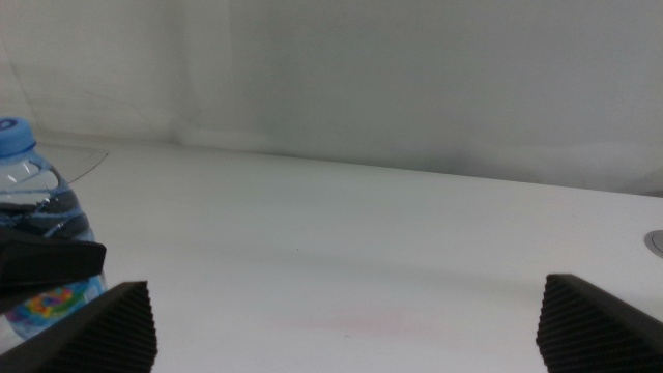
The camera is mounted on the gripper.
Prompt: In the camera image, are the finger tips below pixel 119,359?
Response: no

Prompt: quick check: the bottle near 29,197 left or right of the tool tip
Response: left

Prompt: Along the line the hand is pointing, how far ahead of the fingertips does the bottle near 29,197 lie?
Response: around 5.9 inches

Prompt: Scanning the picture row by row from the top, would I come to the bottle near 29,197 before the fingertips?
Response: yes

